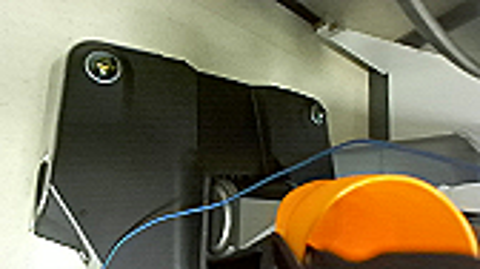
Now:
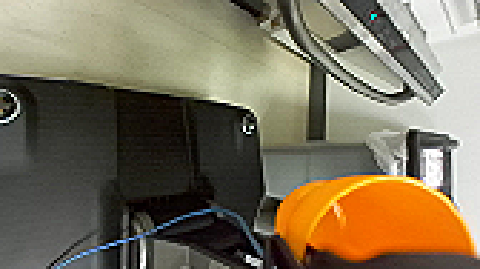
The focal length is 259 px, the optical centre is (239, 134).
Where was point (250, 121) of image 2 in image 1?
[319, 109]
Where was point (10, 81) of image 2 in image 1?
[115, 49]
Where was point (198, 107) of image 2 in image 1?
[268, 93]
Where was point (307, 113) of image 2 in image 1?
[367, 120]
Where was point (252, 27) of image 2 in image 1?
[309, 33]
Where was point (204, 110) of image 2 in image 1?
[274, 95]
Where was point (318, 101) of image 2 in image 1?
[380, 109]
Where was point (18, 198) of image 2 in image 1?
[114, 154]
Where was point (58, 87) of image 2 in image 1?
[151, 58]
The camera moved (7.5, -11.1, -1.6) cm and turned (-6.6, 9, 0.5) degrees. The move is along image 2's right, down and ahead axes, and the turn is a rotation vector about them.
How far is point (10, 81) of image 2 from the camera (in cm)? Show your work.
Same point in image 1: (115, 49)
Lens distortion: small
Without the rotation = (115, 49) rotated by (6.6, -9, -0.5) degrees = (51, 5)
Parallax in y = 5 − 81 = -76 px
Pixels from centre = 5 − 134 = -129 px
Depth = (focal length × move down − pixels from centre × move ahead) ÷ parallax = (259 × (-11.1) − (-129) × (-1.6)) ÷ (-76) = (-2874.9 − 206.4) ÷ (-76) = -3081.3 ÷ (-76) = 40.5 cm
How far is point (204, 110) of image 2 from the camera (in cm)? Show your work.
Same point in image 1: (274, 95)
Lens distortion: small
Without the rotation = (274, 95) rotated by (6.6, -9, -0.5) degrees = (233, 64)
Parallax in y = 64 − 110 = -46 px
Pixels from centre = 64 − 134 = -70 px
Depth = (focal length × move down − pixels from centre × move ahead) ÷ parallax = (259 × (-11.1) − (-70) × (-1.6)) ÷ (-46) = (-2874.9 − 112) ÷ (-46) = -2986.9 ÷ (-46) = 64.9 cm
